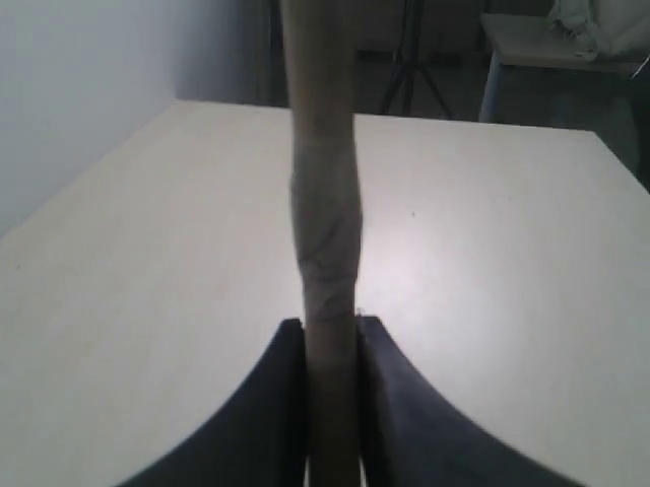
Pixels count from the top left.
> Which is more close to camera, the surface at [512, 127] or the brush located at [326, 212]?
That would be the brush located at [326, 212].
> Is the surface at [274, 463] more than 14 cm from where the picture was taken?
No
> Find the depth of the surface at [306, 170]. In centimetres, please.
That's 8.4 cm.
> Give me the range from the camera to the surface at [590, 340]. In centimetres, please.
I'd estimate 40.5 cm.
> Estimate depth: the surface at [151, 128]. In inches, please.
30.3 in, roughly.
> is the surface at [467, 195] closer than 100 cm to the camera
Yes
